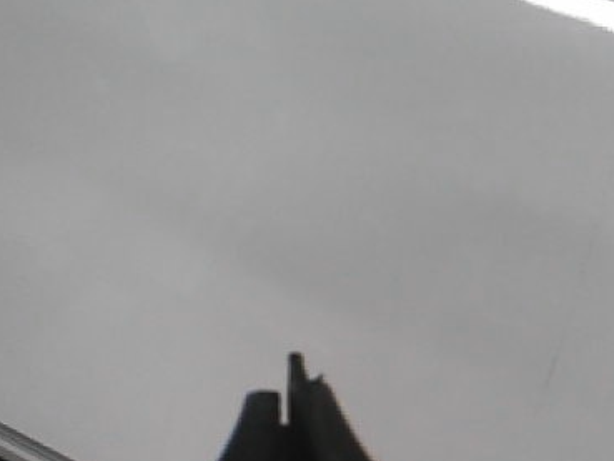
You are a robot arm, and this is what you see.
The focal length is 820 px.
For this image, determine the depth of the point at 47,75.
around 38.1cm
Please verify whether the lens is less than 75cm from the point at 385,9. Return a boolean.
true
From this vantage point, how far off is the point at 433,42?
around 32.7cm
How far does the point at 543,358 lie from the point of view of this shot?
around 33.9cm
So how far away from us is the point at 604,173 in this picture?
around 31.9cm
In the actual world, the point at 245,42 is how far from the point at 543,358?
around 18.1cm
